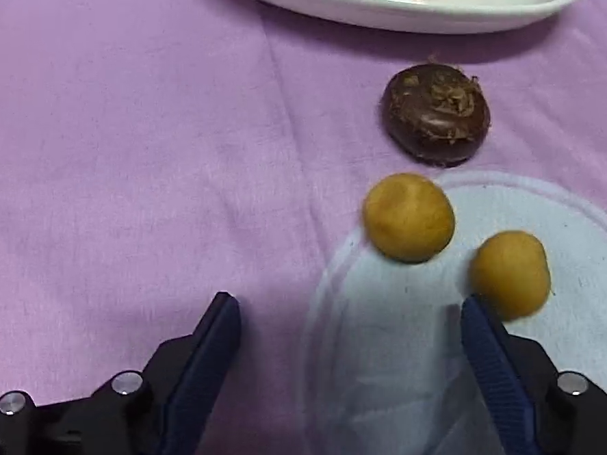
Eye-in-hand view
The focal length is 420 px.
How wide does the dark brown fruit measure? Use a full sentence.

Measured across, the dark brown fruit comes to 4.1 cm.

